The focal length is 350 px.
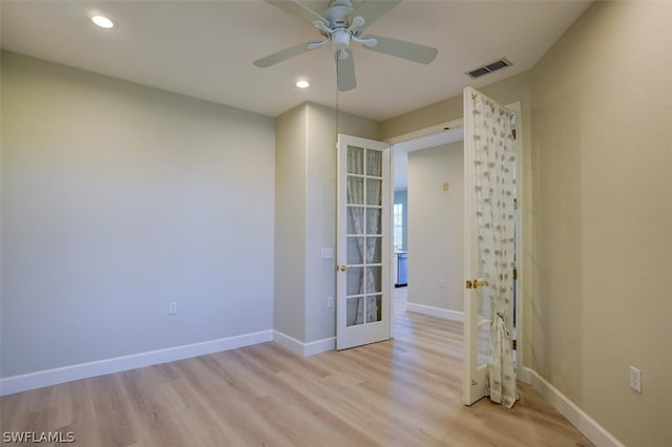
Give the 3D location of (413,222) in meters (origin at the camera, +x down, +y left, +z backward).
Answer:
(-0.01, -1.34, -6.06)

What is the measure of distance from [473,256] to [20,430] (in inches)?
130

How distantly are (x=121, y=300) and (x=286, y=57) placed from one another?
2690 millimetres

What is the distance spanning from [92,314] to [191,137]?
6.41ft

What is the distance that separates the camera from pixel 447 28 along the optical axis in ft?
8.07

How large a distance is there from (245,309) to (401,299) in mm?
3883

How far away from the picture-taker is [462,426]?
7.66ft

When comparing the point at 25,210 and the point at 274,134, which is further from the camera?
the point at 274,134

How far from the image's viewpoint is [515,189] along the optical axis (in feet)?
10.2

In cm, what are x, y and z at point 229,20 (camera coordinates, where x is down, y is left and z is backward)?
(-138, 72, -237)

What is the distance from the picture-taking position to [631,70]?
191 cm

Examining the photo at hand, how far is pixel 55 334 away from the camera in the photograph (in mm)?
2982

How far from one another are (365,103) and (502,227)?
6.61 feet

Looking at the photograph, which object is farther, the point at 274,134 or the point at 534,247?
the point at 274,134

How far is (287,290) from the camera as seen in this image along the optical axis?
13.4ft

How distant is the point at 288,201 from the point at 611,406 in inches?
129

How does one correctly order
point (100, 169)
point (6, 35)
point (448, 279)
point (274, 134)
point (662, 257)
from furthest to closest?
1. point (448, 279)
2. point (274, 134)
3. point (100, 169)
4. point (6, 35)
5. point (662, 257)

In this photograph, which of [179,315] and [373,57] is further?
[179,315]

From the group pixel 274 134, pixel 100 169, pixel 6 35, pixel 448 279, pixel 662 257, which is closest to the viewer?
pixel 662 257

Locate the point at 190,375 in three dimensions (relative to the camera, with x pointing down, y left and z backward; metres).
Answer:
(1.39, 1.34, -3.21)

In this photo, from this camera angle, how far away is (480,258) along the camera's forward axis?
272cm

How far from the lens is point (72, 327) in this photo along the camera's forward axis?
3061 mm

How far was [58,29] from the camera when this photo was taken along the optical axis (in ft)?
8.29
